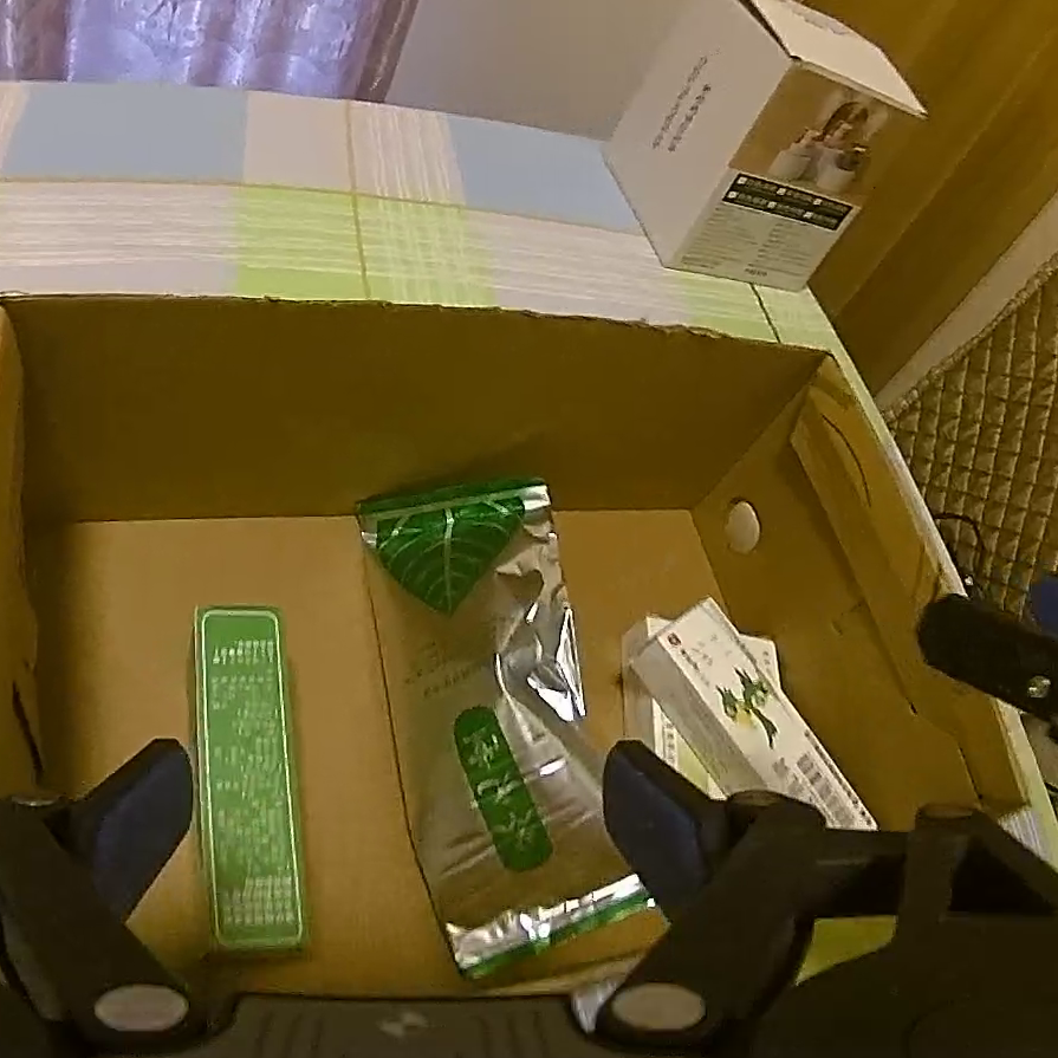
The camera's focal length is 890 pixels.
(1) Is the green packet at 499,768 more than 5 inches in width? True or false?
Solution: false
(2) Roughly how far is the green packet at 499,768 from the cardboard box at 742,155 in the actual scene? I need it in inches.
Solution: approx 16.1 inches
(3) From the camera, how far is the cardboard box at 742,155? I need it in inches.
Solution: Maybe 19.1 inches.
